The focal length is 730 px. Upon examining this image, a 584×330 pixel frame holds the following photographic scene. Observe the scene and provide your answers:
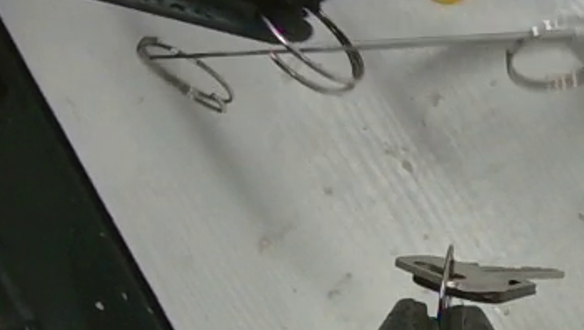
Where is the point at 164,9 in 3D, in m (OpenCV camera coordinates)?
(-0.019, -0.025, 0.125)

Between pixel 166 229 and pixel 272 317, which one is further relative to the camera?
pixel 166 229

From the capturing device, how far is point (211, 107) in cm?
32.5

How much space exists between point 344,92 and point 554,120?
0.085 metres

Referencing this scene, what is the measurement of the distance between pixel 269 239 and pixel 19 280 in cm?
13.1

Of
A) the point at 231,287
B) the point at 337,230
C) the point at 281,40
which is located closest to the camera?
the point at 281,40

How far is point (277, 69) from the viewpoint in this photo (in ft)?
1.020

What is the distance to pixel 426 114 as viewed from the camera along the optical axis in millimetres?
279

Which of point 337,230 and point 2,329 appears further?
point 2,329

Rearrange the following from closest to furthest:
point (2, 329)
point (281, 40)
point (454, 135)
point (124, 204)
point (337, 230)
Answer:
point (281, 40), point (454, 135), point (337, 230), point (124, 204), point (2, 329)

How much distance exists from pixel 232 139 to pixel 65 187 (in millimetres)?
88

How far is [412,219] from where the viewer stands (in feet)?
0.916

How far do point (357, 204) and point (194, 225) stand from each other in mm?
76

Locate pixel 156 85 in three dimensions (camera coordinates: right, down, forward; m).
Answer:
(-0.056, -0.034, 0.339)

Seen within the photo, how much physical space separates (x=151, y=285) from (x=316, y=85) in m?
0.115

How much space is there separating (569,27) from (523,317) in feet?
0.356

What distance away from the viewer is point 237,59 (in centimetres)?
32.0

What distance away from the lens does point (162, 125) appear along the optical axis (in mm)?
336

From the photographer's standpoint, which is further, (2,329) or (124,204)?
(2,329)

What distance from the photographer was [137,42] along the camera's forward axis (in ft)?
1.129

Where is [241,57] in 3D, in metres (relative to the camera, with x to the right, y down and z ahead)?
(-0.019, -0.044, 0.319)

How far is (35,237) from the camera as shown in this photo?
0.363m

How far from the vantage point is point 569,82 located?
10.01 inches
